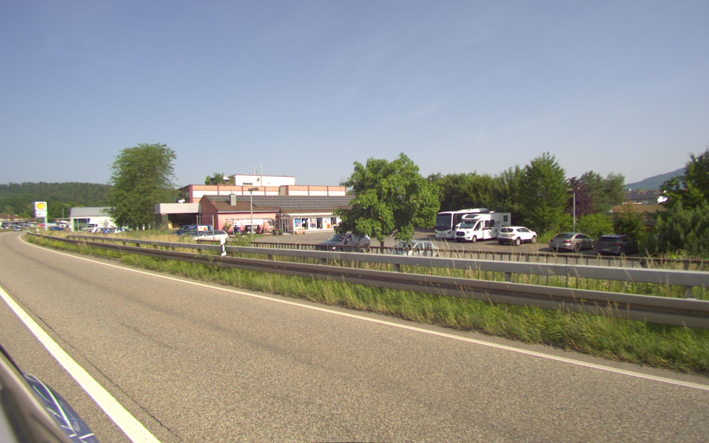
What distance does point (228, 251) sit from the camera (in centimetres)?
1082

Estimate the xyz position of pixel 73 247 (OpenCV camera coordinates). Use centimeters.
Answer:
(-1735, 166, 2320)

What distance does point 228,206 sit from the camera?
5545 centimetres

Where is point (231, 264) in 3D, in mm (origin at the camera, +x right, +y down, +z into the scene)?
(-3200, 1170, 10015)

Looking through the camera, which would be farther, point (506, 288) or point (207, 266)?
point (506, 288)

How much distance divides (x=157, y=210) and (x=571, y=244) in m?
56.5

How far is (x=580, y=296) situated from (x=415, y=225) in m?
7.44

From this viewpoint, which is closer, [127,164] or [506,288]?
[506,288]

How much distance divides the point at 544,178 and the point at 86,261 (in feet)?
116

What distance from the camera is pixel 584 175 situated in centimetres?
7612

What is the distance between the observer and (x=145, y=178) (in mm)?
69562

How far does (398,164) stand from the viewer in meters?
18.0

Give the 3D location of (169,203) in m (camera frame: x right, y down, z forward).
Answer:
(-33.47, -3.02, 68.62)

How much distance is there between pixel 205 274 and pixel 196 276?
279mm

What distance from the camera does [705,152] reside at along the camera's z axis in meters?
23.7

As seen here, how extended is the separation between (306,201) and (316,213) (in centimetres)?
684

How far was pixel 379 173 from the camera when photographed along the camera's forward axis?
17.8m

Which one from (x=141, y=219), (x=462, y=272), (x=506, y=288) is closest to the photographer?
(x=462, y=272)

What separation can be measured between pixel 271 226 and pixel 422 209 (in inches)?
1699

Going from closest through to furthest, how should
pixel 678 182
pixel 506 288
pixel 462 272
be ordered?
1. pixel 462 272
2. pixel 506 288
3. pixel 678 182

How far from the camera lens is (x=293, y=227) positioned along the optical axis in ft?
177

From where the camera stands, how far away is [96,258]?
60.7 feet

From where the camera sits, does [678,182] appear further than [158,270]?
Yes
